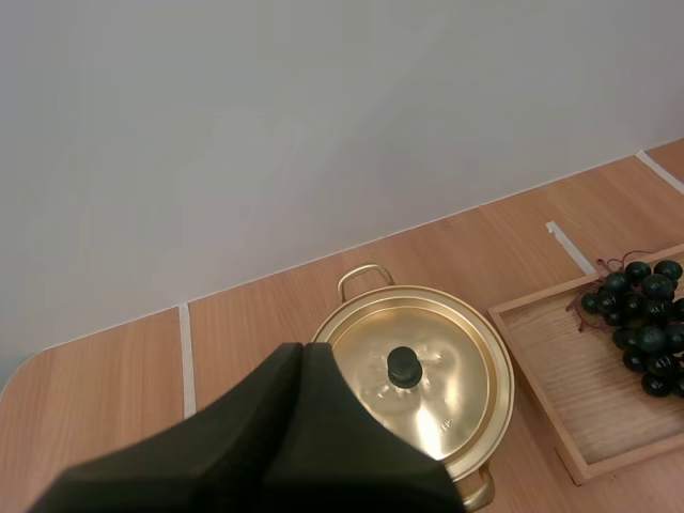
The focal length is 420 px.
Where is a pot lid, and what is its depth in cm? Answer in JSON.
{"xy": [417, 373], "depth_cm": 32.7}
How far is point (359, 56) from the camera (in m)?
0.339
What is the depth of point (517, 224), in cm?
50.1
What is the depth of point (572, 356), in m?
0.386
